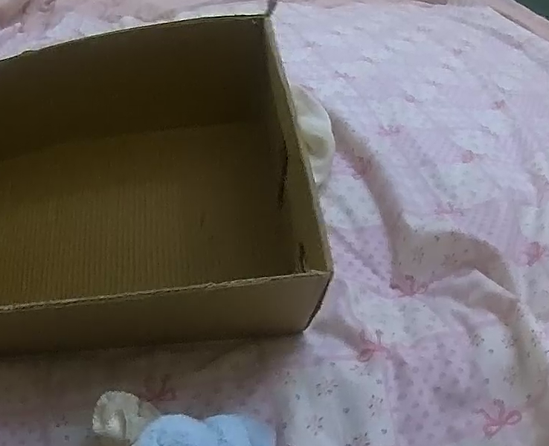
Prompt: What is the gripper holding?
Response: Nothing that can be seen.

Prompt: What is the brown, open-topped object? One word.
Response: Box

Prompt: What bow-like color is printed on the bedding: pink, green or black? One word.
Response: Pink

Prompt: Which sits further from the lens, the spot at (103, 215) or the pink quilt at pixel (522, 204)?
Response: pink quilt at pixel (522, 204)

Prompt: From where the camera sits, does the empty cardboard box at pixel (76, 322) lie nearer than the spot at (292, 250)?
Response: Yes.

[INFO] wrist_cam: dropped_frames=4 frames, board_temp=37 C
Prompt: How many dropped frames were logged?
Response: The log shows 4 dropped frames.

